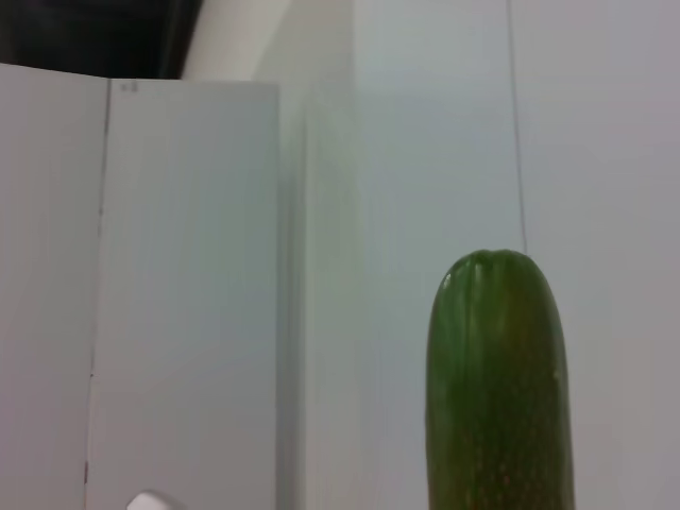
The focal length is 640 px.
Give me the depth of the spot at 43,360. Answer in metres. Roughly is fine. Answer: 1.28 metres
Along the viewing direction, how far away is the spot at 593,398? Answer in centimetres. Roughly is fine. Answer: 50 centimetres
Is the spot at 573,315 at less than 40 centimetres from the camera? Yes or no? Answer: no
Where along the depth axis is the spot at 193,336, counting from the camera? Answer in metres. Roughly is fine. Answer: 1.30 metres
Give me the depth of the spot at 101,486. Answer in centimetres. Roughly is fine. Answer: 125 centimetres
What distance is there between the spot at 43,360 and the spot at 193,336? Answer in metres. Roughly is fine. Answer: 0.30 metres
